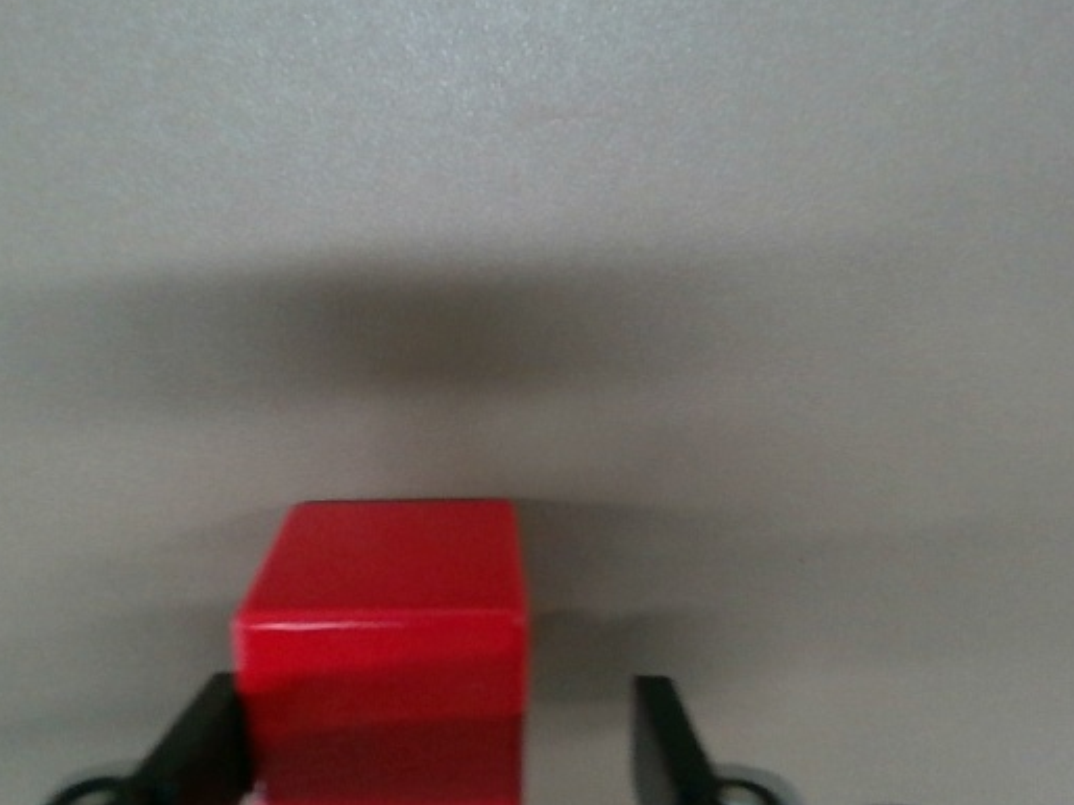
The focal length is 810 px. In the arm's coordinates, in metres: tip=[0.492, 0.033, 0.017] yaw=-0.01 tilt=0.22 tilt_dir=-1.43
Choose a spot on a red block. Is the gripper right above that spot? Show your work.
Red block: pixel (384, 676)
Spot straight below the gripper: (443, 706)
Offset right in the image ≈ -0.008 m
Offset up in the image ≈ 0.023 m
Image right, in the arm's axes = (cos(yaw), sin(yaw)) = (cos(-0.01), sin(-0.01)) = (1.000, -0.010)
Image up, in the arm's axes = (-sin(yaw), cos(yaw)) = (0.010, 1.000)
Move = offset right × image right + offset up × image up = -0.008 × (1.000, -0.010) + 0.023 × (0.010, 1.000) = (-0.008, 0.023) m
Goal = tip + move = (0.492, 0.033) + (-0.008, 0.023) = (0.484, 0.056) m
Length of the move = √((-0.008)² + 0.023²) = 0.024 m
Lined up (within 0.02 m)? 0.024 ≥ 0.02, so no
